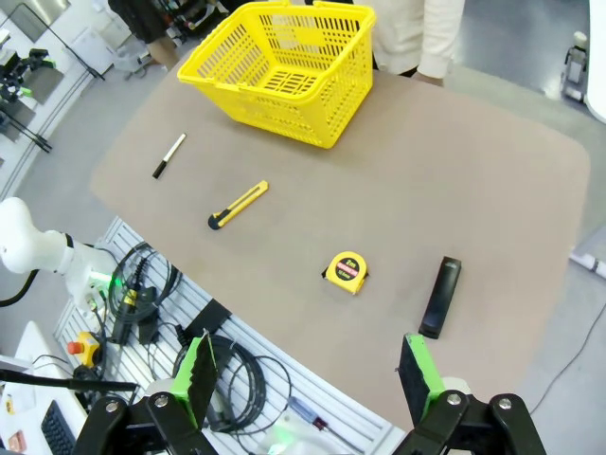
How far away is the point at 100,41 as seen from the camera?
9.950 feet

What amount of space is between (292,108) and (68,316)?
3.279ft

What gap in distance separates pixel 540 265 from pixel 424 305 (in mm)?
203

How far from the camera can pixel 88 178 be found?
2488mm

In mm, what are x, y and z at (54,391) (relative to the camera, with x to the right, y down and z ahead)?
(-761, 476, 778)

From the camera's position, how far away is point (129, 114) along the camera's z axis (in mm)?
2631

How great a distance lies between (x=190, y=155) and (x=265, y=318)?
450 mm

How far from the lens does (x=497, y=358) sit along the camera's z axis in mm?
430

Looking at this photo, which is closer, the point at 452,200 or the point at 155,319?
the point at 452,200

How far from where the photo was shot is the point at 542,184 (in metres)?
0.495

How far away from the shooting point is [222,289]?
2.044 ft

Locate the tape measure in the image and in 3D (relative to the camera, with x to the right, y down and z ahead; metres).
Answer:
(347, 271), at (0.070, 0.057, 0.534)

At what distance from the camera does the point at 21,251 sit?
1.937 feet

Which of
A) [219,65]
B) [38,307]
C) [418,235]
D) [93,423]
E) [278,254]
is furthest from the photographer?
[38,307]

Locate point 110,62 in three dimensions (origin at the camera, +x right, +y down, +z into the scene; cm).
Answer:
(-229.3, -205.2, 327.9)

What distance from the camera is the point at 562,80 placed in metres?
1.473

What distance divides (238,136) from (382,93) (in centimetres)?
33.5

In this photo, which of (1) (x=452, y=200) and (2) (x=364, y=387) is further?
(1) (x=452, y=200)
